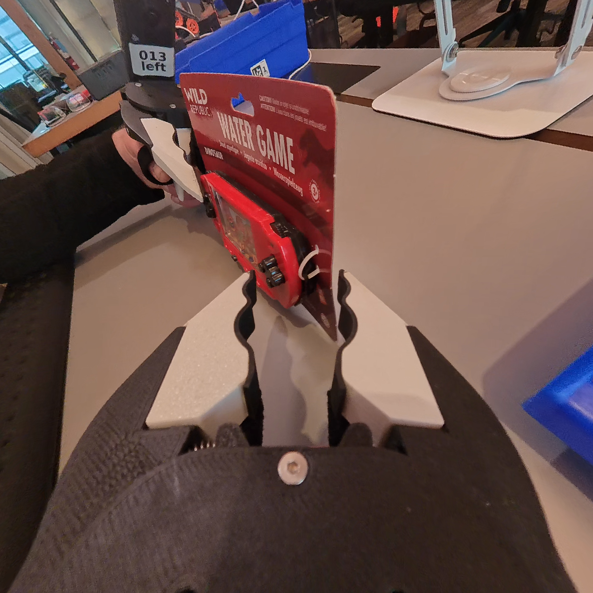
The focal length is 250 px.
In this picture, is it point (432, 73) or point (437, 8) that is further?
point (432, 73)

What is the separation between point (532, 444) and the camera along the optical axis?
12.3 cm

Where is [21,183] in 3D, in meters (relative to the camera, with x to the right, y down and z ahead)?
(-0.351, -0.144, 0.317)

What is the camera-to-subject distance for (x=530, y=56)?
302 mm

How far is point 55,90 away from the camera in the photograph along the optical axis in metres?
3.794

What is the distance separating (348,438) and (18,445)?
0.928 ft

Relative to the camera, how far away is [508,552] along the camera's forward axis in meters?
0.040

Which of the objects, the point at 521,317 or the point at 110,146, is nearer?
the point at 521,317

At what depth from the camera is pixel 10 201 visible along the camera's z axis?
12.25 inches

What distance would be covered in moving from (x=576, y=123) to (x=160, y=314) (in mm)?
440

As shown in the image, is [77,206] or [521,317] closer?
[521,317]

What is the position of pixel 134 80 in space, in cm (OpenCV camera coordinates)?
(-16.8, -22.4, 25.8)

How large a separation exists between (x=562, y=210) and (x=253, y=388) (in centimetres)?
25.7

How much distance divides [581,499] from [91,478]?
18.3 centimetres

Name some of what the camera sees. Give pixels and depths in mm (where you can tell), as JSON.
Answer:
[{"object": "red handheld water-game toy", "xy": [256, 231]}, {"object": "red backing card", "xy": [266, 134], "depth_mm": 124}, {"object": "pale mat", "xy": [475, 83], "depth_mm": 298}, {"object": "grey table", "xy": [433, 224], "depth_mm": 216}]

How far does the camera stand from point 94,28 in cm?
429.5

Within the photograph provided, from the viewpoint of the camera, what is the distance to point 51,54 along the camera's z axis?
333.6 centimetres

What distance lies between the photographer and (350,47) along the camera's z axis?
2601 millimetres
